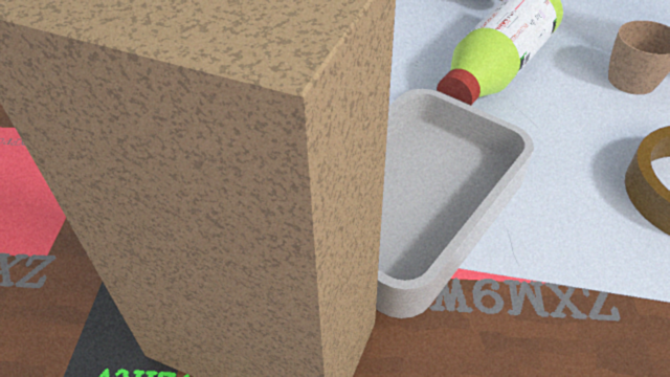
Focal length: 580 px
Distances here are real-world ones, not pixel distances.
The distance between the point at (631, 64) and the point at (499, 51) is 4.2 inches.
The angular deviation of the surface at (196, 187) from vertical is 0°.
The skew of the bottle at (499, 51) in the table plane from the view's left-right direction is 53°.
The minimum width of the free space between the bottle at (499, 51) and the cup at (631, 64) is 1.9 inches.
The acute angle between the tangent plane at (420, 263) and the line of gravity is 90°.
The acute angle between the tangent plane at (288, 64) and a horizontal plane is 0°.
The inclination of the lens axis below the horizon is 48°.
